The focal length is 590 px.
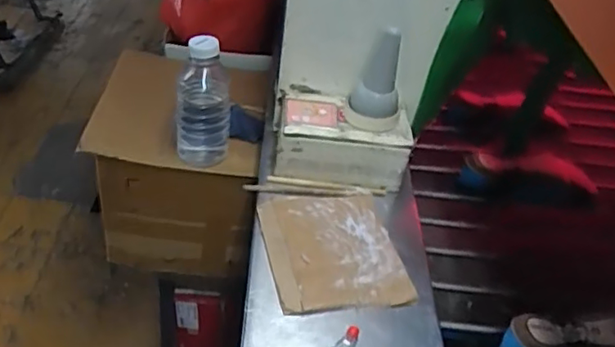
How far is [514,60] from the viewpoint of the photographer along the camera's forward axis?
1356 mm

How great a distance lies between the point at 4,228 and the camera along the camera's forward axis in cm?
176.8

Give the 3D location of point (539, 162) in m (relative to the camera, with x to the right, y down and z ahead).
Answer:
(0.396, -0.020, 1.056)

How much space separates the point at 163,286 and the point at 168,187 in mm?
350

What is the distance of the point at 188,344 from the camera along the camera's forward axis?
4.800 feet

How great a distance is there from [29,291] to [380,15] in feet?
4.414

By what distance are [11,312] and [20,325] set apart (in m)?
0.052

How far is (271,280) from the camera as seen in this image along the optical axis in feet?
2.493

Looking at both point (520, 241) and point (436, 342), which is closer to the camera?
point (436, 342)

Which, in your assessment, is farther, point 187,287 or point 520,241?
point 187,287

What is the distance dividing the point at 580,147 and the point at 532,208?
25.6 centimetres

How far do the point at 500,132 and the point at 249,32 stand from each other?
59.7 cm

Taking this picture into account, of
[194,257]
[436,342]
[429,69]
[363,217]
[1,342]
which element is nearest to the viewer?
[436,342]

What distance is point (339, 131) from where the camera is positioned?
0.897 metres

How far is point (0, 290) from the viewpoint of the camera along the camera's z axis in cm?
164.9

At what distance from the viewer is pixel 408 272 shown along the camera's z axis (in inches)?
31.68

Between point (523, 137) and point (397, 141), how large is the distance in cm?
49.9

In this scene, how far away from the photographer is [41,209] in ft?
6.305

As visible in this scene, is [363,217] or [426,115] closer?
[363,217]

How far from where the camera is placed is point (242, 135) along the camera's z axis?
3.643 ft

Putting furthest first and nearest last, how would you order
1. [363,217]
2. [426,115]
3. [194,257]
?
[194,257] → [426,115] → [363,217]

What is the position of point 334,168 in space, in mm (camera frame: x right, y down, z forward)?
(39, -7, 912)

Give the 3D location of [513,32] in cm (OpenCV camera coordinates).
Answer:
(32.8, -22.8, 97.7)
